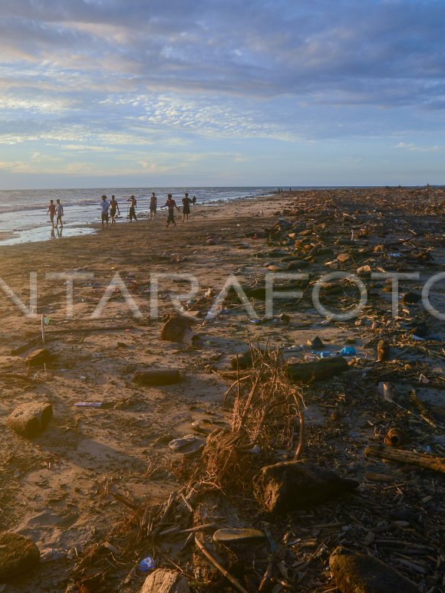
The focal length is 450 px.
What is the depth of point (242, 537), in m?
2.932
